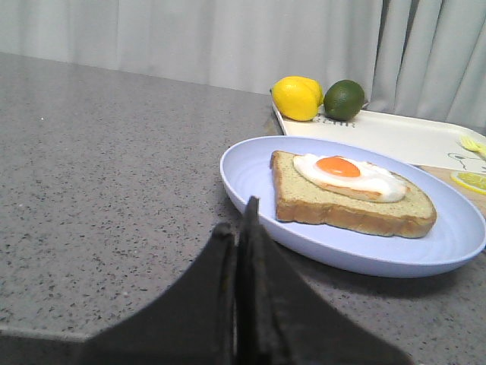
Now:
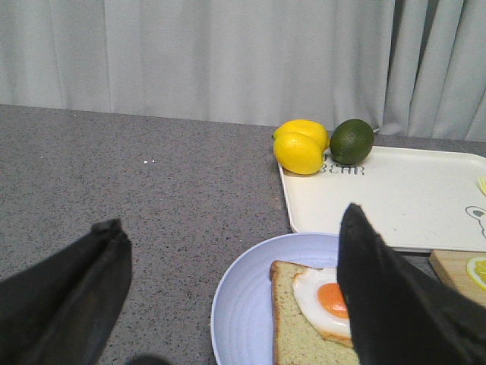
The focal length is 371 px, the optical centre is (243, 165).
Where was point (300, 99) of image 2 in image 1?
[295, 71]
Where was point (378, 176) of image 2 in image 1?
[368, 129]
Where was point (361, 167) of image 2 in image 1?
[352, 123]
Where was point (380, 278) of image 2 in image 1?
on the gripper
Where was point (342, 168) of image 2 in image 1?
[335, 122]
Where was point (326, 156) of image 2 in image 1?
[319, 114]
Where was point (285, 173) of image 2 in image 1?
[282, 117]
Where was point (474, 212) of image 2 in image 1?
[455, 156]
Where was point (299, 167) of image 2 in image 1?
[296, 110]
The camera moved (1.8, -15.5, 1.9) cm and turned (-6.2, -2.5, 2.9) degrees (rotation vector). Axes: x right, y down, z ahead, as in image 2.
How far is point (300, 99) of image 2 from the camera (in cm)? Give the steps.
In image 1: (295, 71)
Lens distortion: small
Without the rotation = (295, 71) rotated by (6.2, 2.5, -2.9) degrees = (308, 23)
Parallax in y = 23 − 99 = -76 px
Pixels from centre = 23 − 165 = -142 px
Depth = (focal length × move down − pixels from centre × move ahead) ÷ parallax = (371 × (-15.5) − (-142) × 1.9) ÷ (-76) = (-5750.5 − (-269.8)) ÷ (-76) = -5480.7 ÷ (-76) = 72.1 cm
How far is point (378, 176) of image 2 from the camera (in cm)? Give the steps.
In image 1: (368, 129)
Lens distortion: small
Without the rotation = (368, 129) rotated by (6.2, 2.5, -2.9) degrees = (386, 80)
Parallax in y = 80 − 176 = -96 px
Pixels from centre = 80 − 165 = -85 px
Depth = (focal length × move down − pixels from centre × move ahead) ÷ parallax = (371 × (-15.5) − (-85) × 1.9) ÷ (-96) = (-5750.5 − (-161.5)) ÷ (-96) = -5589 ÷ (-96) = 58.2 cm
